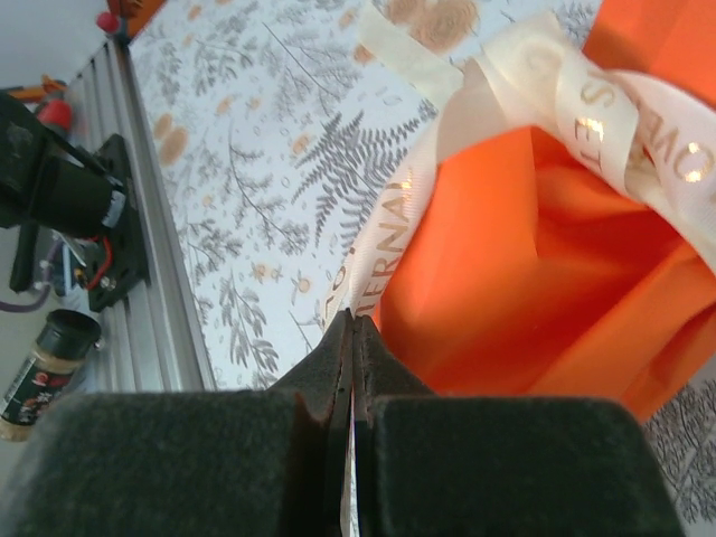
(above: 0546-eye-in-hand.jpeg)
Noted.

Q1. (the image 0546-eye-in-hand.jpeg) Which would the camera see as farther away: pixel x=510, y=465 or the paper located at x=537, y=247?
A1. the paper located at x=537, y=247

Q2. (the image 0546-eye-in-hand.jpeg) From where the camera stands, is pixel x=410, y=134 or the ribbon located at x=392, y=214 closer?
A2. the ribbon located at x=392, y=214

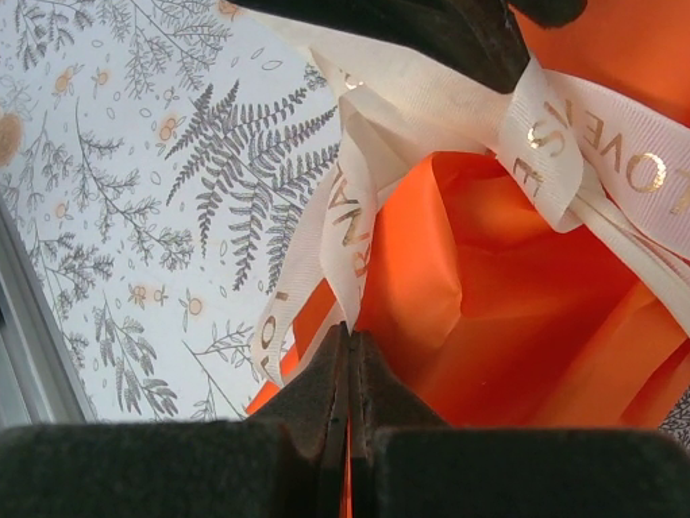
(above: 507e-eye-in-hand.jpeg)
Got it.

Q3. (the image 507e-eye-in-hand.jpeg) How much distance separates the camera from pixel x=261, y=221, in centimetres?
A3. about 26.4 cm

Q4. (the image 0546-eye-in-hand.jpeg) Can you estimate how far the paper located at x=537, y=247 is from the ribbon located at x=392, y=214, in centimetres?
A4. about 4.4 cm

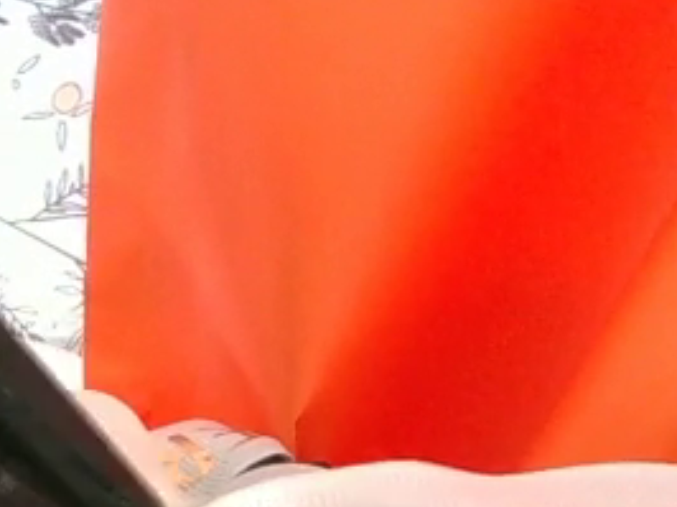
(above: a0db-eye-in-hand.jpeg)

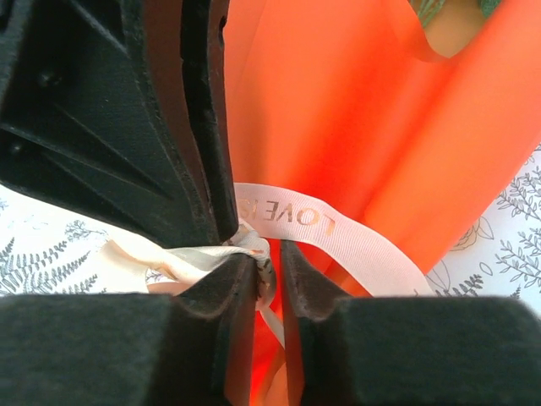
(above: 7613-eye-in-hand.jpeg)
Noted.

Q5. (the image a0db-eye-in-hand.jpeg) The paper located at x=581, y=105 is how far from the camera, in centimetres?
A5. about 16.3 cm

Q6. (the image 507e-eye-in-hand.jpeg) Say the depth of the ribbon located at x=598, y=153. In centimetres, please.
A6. about 12.7 cm

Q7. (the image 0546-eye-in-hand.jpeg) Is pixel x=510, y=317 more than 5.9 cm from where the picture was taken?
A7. yes

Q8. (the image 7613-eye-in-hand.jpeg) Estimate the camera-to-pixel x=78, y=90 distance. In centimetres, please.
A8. about 8.1 cm

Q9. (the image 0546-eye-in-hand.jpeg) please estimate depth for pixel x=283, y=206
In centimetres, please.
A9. about 30.8 cm

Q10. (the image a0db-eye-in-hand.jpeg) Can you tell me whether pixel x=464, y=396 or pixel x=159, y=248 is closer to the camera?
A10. pixel x=464, y=396

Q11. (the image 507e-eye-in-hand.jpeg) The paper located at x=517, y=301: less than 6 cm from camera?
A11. no

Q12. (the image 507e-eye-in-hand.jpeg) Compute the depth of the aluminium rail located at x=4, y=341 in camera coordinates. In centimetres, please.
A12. about 34.6 cm

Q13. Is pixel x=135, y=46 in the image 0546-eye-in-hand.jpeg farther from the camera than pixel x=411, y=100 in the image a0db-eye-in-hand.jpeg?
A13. yes

